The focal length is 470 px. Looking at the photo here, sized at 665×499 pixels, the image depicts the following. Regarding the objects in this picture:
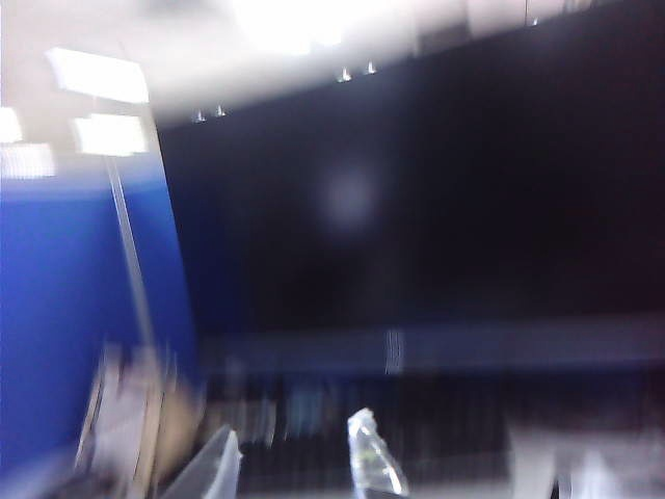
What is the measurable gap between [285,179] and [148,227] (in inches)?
14.28

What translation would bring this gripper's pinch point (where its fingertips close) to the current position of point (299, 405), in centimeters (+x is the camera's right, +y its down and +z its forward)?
(-5.2, 21.2, 65.1)

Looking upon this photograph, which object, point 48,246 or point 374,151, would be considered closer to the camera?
point 374,151

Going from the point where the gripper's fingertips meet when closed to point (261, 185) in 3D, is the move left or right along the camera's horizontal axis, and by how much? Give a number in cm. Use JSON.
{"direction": "left", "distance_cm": 9.3}

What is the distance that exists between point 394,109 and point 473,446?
1.294 feet

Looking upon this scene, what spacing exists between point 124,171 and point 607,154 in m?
0.738

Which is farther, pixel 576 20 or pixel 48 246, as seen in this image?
pixel 48 246

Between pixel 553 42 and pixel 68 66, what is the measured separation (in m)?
0.792

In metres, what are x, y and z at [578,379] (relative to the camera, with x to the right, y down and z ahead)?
(0.309, 0.170, 0.612)

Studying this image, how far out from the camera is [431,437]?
57.1 cm

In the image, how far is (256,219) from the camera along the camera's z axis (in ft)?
2.081

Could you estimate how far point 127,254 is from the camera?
82.1 centimetres

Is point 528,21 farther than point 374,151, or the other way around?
point 374,151

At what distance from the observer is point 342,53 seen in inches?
27.99

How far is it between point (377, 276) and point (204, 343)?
292 millimetres

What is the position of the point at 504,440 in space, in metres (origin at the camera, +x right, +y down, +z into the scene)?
(0.188, 0.218, 0.538)

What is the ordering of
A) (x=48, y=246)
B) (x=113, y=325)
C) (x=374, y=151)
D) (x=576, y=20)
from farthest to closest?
(x=113, y=325), (x=48, y=246), (x=374, y=151), (x=576, y=20)

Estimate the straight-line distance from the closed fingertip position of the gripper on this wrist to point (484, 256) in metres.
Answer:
0.479

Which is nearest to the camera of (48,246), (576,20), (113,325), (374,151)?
(576,20)

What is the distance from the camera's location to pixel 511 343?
0.546m

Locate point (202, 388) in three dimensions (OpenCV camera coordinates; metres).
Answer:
(-0.211, 0.217, 0.733)

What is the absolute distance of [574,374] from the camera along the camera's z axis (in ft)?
1.983

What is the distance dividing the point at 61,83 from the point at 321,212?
57.9 centimetres

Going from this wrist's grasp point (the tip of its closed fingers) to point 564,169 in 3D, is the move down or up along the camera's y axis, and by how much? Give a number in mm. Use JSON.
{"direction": "up", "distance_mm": 119}

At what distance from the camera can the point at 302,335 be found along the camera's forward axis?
25.20 inches

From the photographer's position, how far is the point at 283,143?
60.2 cm

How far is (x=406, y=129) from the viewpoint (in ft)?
1.789
